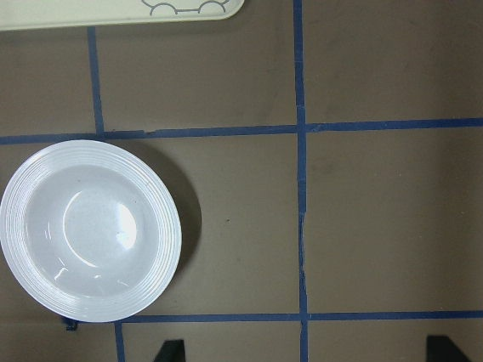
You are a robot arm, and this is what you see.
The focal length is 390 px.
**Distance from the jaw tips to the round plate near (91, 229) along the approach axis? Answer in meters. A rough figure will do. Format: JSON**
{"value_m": 0.33}

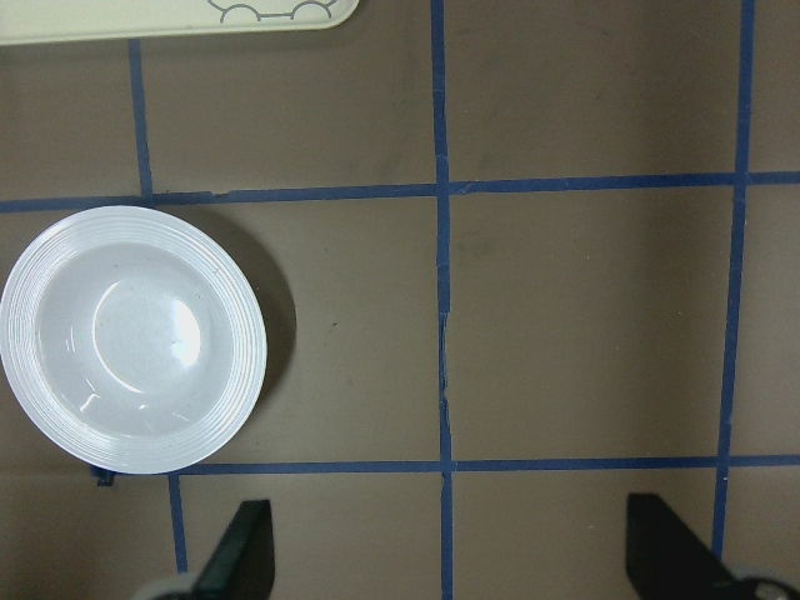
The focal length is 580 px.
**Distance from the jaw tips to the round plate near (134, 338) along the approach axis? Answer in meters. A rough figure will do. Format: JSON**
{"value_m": 0.33}

